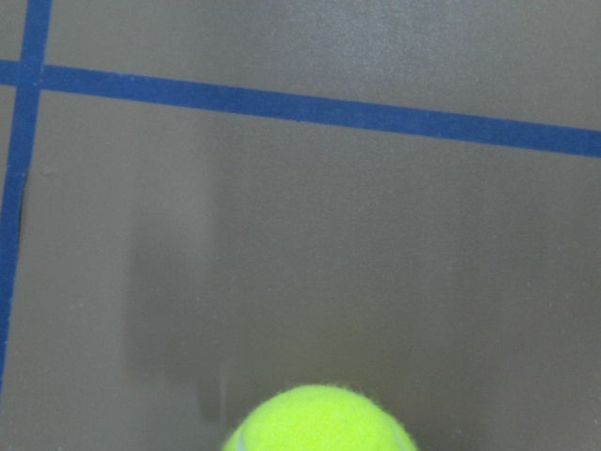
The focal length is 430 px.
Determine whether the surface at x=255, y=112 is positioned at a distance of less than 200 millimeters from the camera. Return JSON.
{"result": true}
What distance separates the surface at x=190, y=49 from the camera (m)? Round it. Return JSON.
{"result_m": 0.17}
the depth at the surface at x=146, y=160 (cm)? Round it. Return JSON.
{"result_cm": 17}
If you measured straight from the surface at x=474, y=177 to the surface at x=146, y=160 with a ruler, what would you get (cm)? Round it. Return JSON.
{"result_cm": 13}
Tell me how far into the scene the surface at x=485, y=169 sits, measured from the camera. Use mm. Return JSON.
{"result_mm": 167}
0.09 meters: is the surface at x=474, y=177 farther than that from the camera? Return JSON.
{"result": true}
